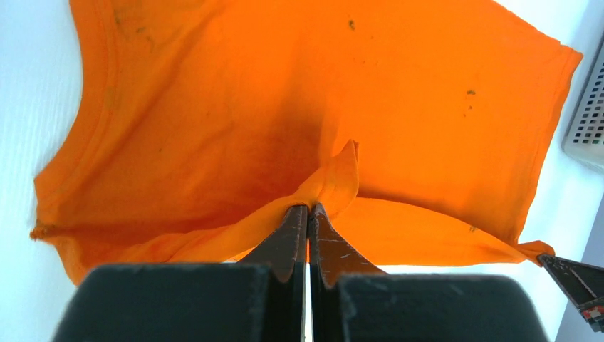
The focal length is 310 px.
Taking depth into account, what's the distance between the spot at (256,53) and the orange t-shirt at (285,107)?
About 0.053 m

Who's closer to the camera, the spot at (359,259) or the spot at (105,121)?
The spot at (359,259)

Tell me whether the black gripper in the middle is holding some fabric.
Yes, the black gripper in the middle is pinching some fabric.

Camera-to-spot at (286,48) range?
About 0.278 m

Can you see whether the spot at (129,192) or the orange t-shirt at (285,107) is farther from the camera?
The orange t-shirt at (285,107)

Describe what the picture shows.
A black gripper pinches a large piece of orange fabric spread on a white surface, while another black gripper at the right edge holds a corner of it near a grey perforated object.

